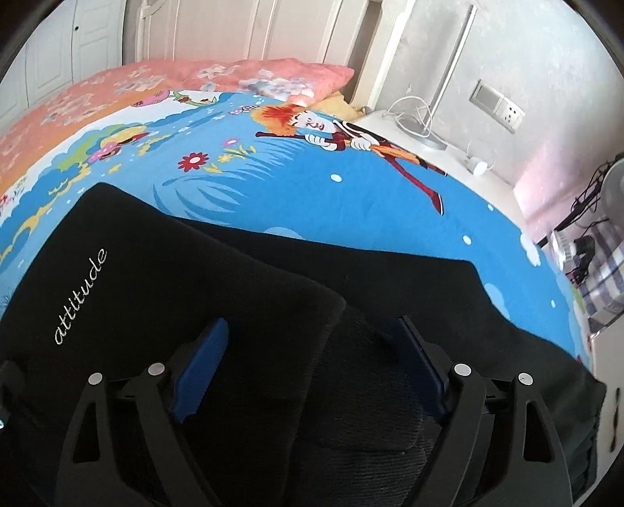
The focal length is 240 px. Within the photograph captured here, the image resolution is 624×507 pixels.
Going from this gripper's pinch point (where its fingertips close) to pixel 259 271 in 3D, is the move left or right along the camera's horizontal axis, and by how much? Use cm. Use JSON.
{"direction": "left", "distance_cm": 2.8}

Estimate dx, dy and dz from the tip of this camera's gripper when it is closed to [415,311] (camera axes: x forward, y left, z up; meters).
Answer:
(0.012, -0.064, 0.003)

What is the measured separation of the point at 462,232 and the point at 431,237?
6.3cm

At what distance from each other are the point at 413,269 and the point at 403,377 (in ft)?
0.255

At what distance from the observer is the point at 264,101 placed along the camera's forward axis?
0.384 m

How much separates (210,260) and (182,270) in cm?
1.6

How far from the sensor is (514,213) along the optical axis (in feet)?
1.465

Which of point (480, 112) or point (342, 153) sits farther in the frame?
point (480, 112)

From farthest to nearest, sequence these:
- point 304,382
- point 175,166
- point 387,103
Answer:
point 387,103 → point 175,166 → point 304,382

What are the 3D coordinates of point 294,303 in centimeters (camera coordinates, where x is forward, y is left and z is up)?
(11.1, 0.9, -2.1)

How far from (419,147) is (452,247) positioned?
0.373m

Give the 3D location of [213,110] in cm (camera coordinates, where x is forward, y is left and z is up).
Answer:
(35.2, 18.2, 27.0)

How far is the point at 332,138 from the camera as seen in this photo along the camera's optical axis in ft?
1.049

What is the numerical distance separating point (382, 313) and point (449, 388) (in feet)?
0.242

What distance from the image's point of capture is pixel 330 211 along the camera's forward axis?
0.218 meters

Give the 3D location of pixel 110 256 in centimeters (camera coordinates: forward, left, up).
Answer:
(10.4, 11.9, 0.1)

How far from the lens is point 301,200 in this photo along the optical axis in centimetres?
21.9

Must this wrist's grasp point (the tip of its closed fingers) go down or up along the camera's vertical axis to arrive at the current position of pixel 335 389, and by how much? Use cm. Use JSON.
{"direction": "down", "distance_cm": 2.2}

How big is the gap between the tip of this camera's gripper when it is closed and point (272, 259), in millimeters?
45

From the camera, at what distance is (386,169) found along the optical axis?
11.59 inches

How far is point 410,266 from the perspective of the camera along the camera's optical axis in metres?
0.157

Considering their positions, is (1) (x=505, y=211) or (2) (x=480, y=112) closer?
(1) (x=505, y=211)

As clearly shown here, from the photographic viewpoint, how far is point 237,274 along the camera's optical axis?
0.114m

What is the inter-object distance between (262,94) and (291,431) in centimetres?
54.3

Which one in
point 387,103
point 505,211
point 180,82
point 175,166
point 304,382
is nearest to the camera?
point 304,382

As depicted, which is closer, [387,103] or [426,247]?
[426,247]

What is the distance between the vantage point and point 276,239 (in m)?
0.149
